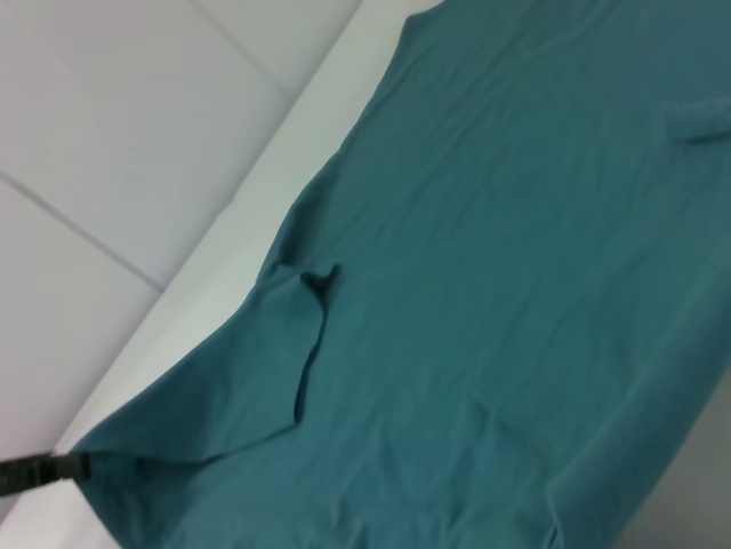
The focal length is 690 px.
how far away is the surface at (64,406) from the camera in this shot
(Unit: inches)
35.7 in
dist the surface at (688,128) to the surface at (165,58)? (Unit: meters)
0.840 m
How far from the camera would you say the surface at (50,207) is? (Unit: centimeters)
90.8 cm
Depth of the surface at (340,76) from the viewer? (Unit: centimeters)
101.6 cm
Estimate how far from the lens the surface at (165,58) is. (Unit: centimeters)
101.6 cm
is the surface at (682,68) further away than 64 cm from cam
No
